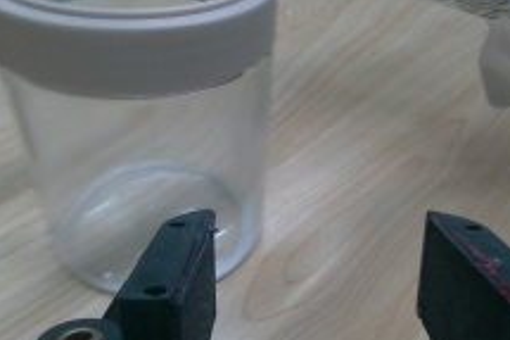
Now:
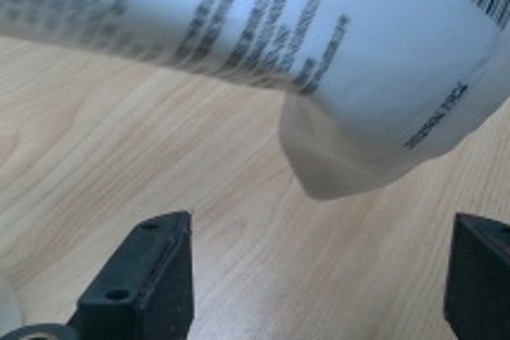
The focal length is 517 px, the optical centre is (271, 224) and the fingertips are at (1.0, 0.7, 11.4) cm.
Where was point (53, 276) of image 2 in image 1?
[281, 174]
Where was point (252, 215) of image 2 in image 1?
[430, 154]
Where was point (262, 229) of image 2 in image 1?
[439, 165]
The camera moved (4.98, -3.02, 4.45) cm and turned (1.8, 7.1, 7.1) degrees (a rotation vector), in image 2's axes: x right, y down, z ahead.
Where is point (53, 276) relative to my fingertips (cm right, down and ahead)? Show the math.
In image 1: (281, 174)
Lens distortion: small
With the camera's turn undone = (281, 174) rotated by (-1.8, -7.1, -7.1) degrees = (212, 193)
Shift in x = 212 - 53 = 159 px
Pixels from centre = 212 - 271 = -59 px
Depth = (focal length * move right - pixels from centre * move ahead) / shift = (517 * 4.98 - (-59) * 4.45) / 159 = (2574.66 - (-262.55)) / 159 = 2837.21 / 159 = 17.8 cm
Right of the camera = (x - centre x) * depth / focal length = (53 - 271) * 17.8 / 517 = -7.5 cm
Down from the camera = (y - centre y) * depth / focal length = (276 - 224) * 17.8 / 517 = 1.8 cm
Offset = (right, down, depth) - fingertips = (-7.5, 1.8, 17.8) - (1.0, 0.7, 11.4) = (-8.5, 1.1, 6.4) cm
If I closed now, would that point be between the fingertips? no
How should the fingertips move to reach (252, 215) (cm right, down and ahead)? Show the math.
In image 1: (430, 154)
Lens distortion: small
With the camera's turn undone = (430, 154) rotated by (-1.8, -7.1, -7.1) degrees = (353, 158)
Shift in x = 353 - 252 = 101 px
Pixels from centre = 353 - 271 = 82 px
Depth = (focal length * move right - pixels from centre * move ahead) / shift = (517 * 4.98 - 82 * 4.45) / 101 = (2574.66 - 364.9) / 101 = 2209.76 / 101 = 21.9 cm
Right of the camera = (x - centre x) * depth / focal length = (252 - 271) * 21.9 / 517 = -0.8 cm
Down from the camera = (y - centre y) * depth / focal length = (215 - 224) * 21.9 / 517 = -0.4 cm
Offset = (right, down, depth) - fingertips = (-0.8, -0.4, 21.9) - (1.0, 0.7, 11.4) = (-1.8, -1.1, 10.5) cm
If I closed now, would that point be between the fingertips? no
